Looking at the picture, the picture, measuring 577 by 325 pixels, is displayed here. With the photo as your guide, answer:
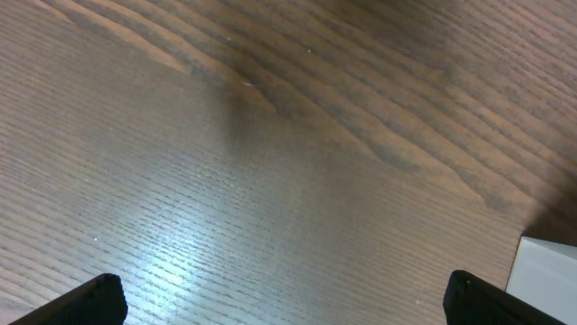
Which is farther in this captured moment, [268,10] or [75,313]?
[268,10]

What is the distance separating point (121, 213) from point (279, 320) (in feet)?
0.43

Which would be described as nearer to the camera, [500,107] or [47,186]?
[47,186]

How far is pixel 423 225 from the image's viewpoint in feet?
0.79

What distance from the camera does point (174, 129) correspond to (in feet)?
0.71

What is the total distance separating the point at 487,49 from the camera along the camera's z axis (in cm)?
23.3

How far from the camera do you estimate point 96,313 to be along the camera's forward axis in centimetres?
7.9

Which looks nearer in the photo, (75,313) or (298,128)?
(75,313)

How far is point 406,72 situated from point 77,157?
0.22 m

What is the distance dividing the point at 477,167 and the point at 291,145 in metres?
0.13

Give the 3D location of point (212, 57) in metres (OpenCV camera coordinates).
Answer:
(-0.048, -0.066, 0.214)

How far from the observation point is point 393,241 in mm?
239

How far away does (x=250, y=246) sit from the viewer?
8.96 inches

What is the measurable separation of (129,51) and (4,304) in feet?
0.61

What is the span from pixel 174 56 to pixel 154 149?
0.197ft

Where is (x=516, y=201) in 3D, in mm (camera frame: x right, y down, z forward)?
(163, 28, 246)

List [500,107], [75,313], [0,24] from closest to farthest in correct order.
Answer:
[75,313] < [0,24] < [500,107]

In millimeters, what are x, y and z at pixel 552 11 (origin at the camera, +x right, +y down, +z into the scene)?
(178, -102, 236)

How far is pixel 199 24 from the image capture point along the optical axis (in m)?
0.21

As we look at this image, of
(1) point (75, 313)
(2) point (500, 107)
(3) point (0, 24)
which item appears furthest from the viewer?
(2) point (500, 107)

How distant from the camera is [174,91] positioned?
0.21 meters

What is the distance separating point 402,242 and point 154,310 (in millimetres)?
178

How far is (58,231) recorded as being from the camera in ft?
0.70
